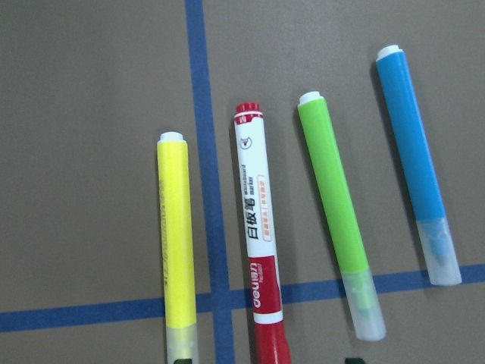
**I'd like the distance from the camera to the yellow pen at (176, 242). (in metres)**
Around 0.177 m.

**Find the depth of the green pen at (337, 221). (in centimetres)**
Around 18.5 cm.

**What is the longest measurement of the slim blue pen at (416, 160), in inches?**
I'd put the slim blue pen at (416, 160) at 5.3 in.

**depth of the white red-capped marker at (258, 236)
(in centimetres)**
That's 17.9 cm.

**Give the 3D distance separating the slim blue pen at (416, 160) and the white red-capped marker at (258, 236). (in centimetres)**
Approximately 9.5 cm.

